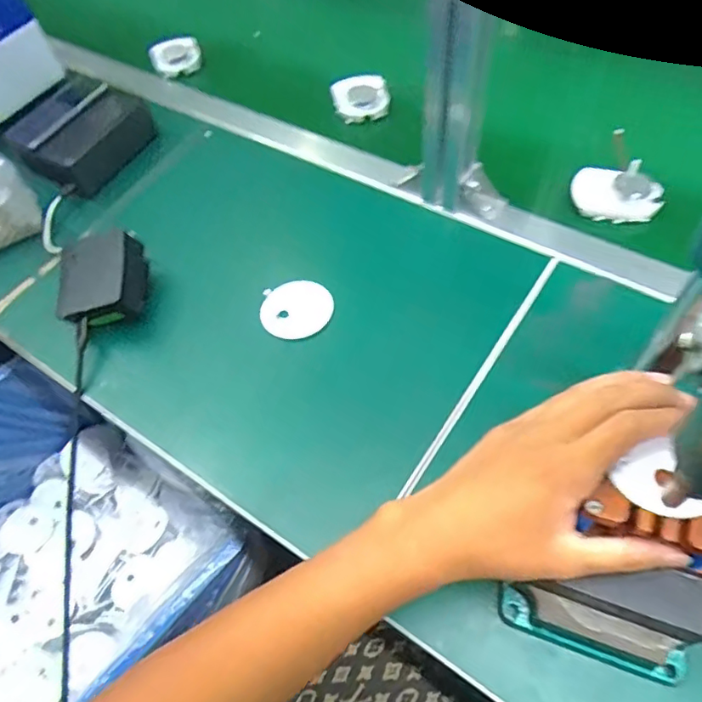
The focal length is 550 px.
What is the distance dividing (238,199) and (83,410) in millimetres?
388

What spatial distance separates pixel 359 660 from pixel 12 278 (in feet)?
1.633

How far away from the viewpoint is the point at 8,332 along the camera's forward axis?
1.694ft

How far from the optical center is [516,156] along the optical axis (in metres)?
0.939

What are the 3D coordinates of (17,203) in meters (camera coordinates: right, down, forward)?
(-0.315, -0.139, 0.523)

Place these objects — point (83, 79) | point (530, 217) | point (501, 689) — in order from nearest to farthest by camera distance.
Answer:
point (501, 689), point (530, 217), point (83, 79)

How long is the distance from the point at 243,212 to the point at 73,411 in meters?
0.384

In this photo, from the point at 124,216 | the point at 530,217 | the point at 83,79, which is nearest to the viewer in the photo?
the point at 530,217

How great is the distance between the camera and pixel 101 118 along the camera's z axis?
0.584 m

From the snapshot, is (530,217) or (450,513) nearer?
(450,513)

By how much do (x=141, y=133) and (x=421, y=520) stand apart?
1.700 ft

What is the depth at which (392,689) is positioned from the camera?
1.446ft

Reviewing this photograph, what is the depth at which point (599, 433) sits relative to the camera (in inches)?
11.33

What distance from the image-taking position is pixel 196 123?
637 millimetres

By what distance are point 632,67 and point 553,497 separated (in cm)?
84.1

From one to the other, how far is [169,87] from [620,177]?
1.784ft

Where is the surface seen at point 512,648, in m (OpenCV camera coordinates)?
(0.102, 0.188, 0.350)

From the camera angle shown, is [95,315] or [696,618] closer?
[696,618]

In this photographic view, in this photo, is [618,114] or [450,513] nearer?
[450,513]

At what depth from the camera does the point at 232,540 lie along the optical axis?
0.554 meters

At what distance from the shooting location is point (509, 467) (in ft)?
1.022

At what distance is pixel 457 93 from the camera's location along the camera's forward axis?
0.452 m

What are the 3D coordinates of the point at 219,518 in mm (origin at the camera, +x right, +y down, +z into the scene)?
(-138, 175, 581)
